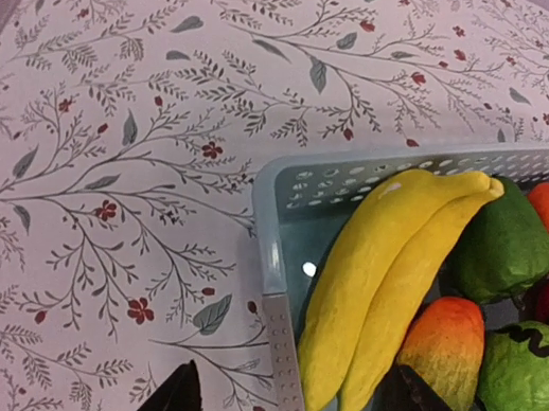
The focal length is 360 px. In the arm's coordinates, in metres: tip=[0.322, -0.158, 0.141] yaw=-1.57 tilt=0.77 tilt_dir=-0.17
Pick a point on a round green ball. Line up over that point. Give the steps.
Round green ball: pixel (524, 392)
Spot straight below the gripper: (273, 357)
Offset right in the picture ≈ 0.155 m
Offset up in the picture ≈ -0.041 m
Picture right, in the arm's axes = (cos(yaw), sin(yaw)) = (cos(-1.57), sin(-1.57)) = (0.001, -1.000)
Picture up, in the arm's axes = (-sin(yaw), cos(yaw)) = (1.000, 0.001)
Move = offset right · picture right + offset up · picture up = 0.155 · (0.001, -1.000) + (-0.041) · (1.000, 0.001) = (-0.041, -0.155) m
Target = tip + move = (0.322, -0.158) + (-0.041, -0.155) = (0.281, -0.313) m
Distance to move = √((-0.041)² + (-0.155)²) = 0.160 m
Lined up to begin with (within 0.02 m)? 0.160 ≥ 0.02, so no
